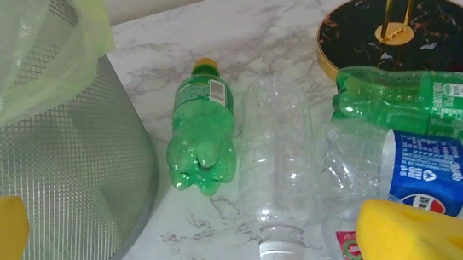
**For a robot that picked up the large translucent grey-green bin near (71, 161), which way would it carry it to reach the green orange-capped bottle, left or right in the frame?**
right

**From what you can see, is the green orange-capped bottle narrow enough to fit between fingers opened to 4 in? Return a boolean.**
true

